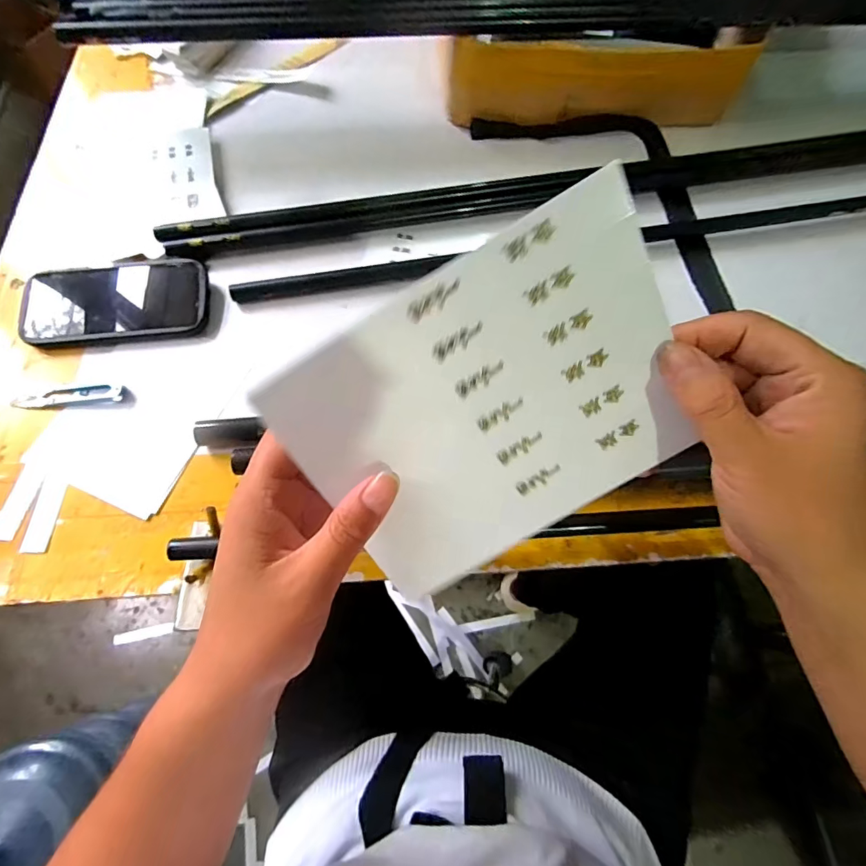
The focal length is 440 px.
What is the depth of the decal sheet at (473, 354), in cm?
19.1
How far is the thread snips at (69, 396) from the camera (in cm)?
39.1
